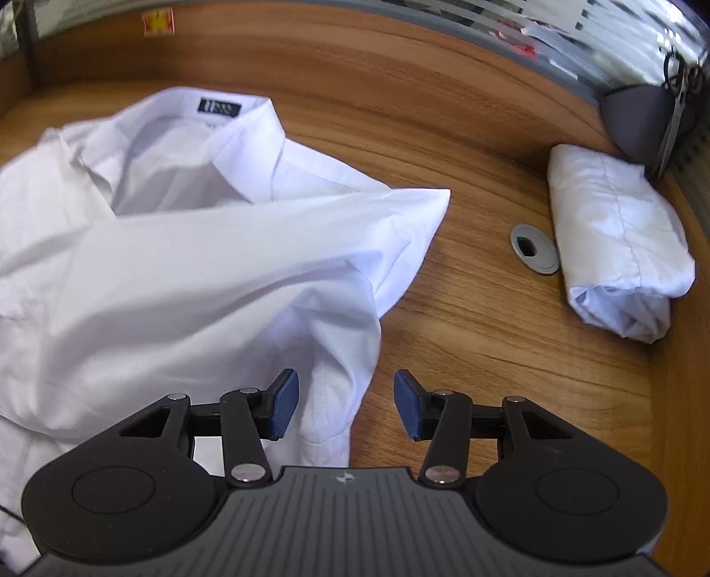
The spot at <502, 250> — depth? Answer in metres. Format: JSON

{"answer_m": 0.260}

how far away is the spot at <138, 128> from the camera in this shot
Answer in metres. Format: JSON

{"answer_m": 0.241}

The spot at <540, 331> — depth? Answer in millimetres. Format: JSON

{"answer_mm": 225}

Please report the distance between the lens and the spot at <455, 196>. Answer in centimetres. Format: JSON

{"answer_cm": 28.4}

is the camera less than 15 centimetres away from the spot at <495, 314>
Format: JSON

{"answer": false}

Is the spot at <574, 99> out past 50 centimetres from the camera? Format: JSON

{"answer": false}

